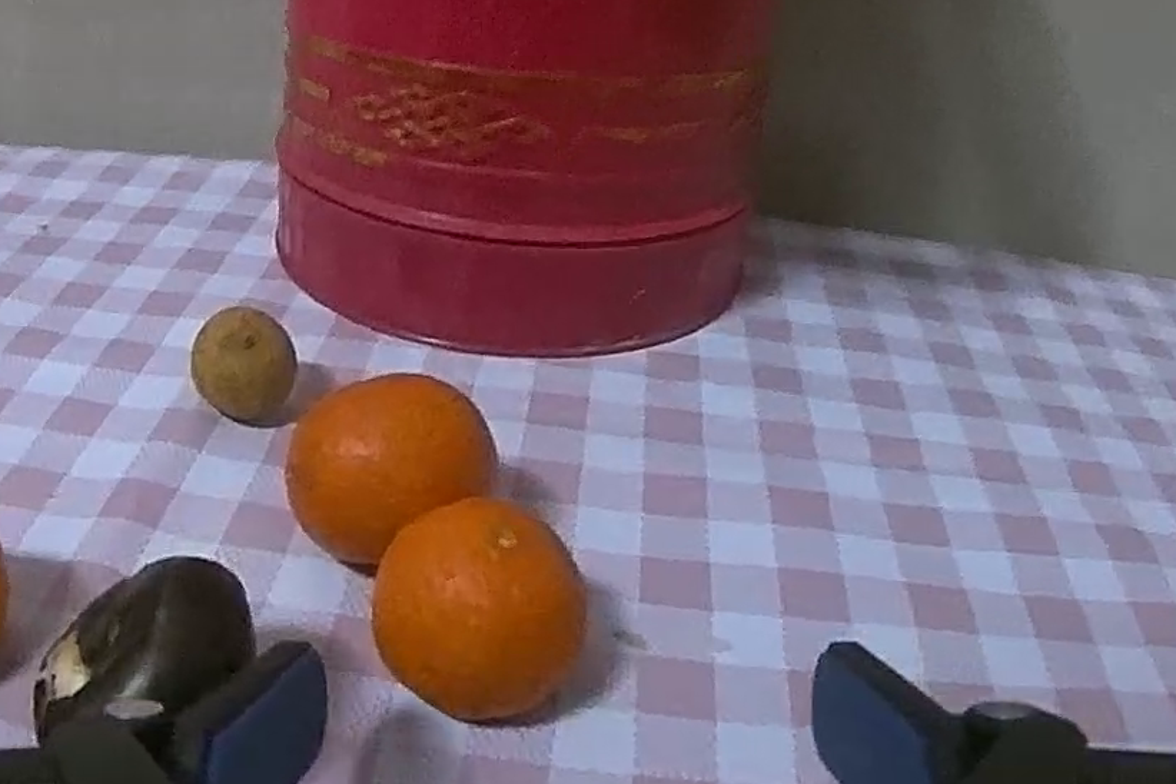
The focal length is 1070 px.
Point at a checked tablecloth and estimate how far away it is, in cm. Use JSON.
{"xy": [959, 441], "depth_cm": 27.8}
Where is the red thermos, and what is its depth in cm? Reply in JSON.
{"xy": [522, 12], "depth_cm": 24.6}
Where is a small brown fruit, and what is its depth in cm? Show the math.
Location: (243, 365)
Edges: (236, 423), (253, 307)
Size in the image = √((253 − 236)² + (423 − 307)²) = 117 px
Physical size ≈ 2.8 cm
Distance = focal length × physical size ÷ size in the image = 1070 × 2.8 ÷ 117 = 25.6 cm
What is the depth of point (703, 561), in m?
0.228
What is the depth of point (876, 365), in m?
0.308
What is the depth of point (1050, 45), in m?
0.373
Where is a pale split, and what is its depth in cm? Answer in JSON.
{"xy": [69, 667], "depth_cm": 15.0}
